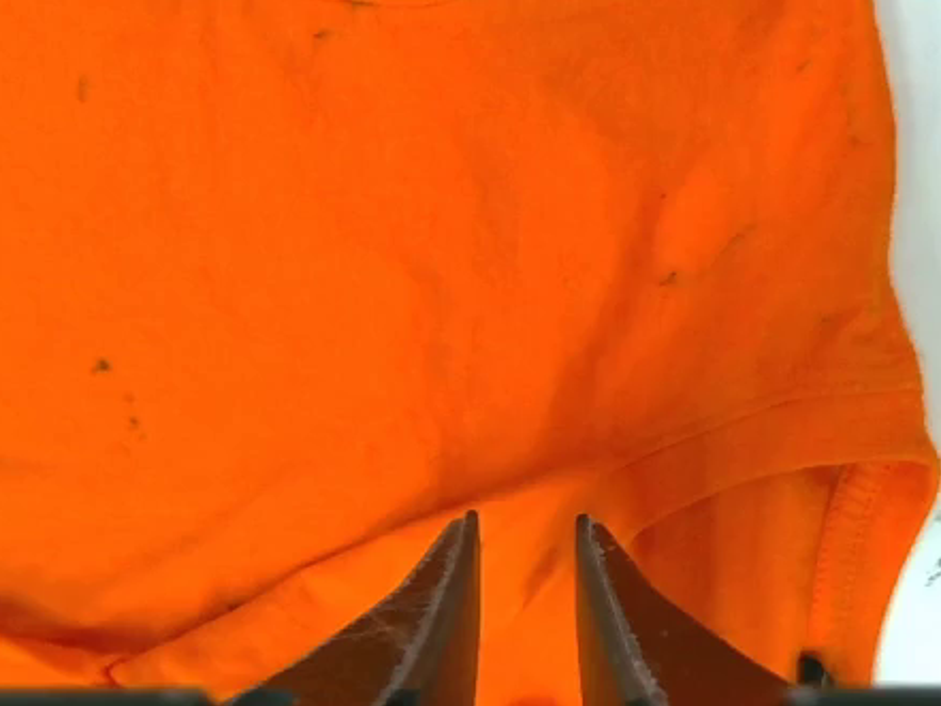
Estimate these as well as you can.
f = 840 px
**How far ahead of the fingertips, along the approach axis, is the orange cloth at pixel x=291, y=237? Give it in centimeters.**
10.7 cm.

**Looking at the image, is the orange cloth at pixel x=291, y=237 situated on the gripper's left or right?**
Left.

